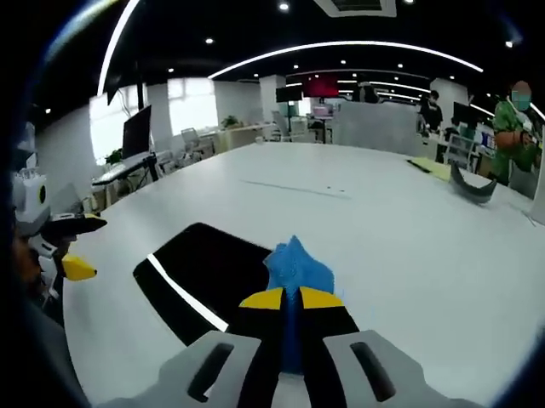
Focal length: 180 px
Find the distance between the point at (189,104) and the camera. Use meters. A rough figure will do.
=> 4.00 meters.
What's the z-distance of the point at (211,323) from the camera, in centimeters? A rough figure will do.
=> 15 centimeters.
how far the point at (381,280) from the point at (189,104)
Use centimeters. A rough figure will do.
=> 565 centimeters.
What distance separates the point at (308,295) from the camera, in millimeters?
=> 97 millimeters.
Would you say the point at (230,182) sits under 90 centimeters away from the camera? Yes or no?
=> Yes.
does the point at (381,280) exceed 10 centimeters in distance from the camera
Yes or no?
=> Yes.
